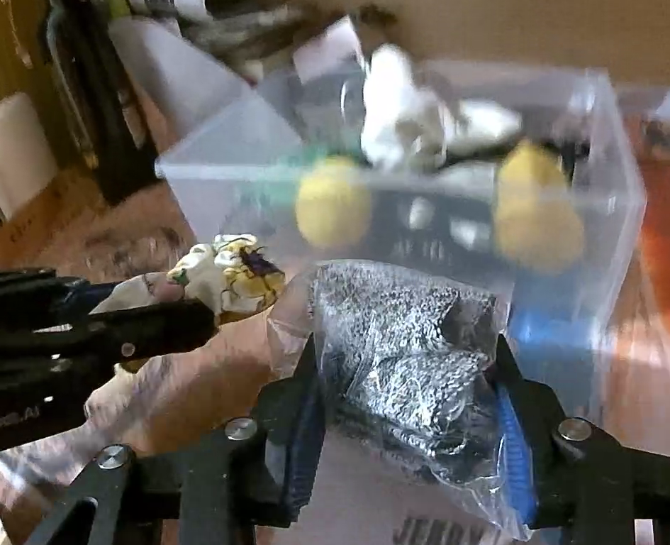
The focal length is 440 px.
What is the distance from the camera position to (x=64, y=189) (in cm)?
40.5

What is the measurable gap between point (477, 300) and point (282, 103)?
0.957ft

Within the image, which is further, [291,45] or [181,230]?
[291,45]

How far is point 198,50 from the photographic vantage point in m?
0.35

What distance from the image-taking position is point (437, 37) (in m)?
0.37

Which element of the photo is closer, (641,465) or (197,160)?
(641,465)

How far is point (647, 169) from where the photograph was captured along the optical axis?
0.899 feet

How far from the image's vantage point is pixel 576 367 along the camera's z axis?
173 mm

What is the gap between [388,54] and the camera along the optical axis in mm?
253

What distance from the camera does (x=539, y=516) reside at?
6.1cm

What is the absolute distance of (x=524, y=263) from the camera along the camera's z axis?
18.3 centimetres

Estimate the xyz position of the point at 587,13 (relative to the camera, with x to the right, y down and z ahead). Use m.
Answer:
(0.211, -0.224, 0.283)

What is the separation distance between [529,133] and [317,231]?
7.35 inches

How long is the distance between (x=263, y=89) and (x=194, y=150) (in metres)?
0.09

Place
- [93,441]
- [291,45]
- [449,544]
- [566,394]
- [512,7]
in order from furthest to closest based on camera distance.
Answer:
[291,45], [512,7], [93,441], [566,394], [449,544]

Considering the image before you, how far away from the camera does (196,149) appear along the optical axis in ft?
0.88

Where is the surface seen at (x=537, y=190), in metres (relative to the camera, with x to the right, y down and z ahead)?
(0.079, -0.032, 0.158)

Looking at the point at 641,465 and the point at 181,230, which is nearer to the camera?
the point at 641,465

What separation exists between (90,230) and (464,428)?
15.19 inches

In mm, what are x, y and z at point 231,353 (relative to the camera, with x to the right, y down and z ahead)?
(-55, 42, 224)

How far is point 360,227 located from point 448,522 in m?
0.14

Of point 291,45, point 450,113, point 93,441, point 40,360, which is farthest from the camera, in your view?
point 291,45

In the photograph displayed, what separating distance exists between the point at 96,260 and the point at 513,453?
1.103 ft
